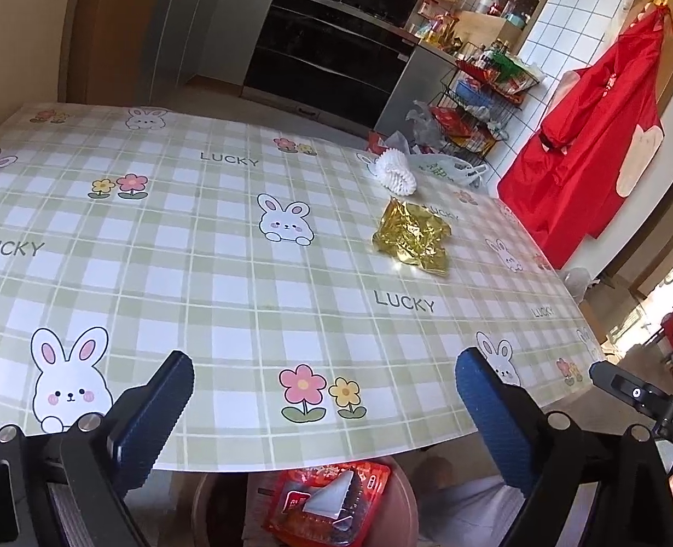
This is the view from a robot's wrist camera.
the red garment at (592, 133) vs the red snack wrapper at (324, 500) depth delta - 35.7 centimeters
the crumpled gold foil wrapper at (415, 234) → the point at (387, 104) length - 179.4 centimeters
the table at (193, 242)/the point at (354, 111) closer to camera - the table at (193, 242)
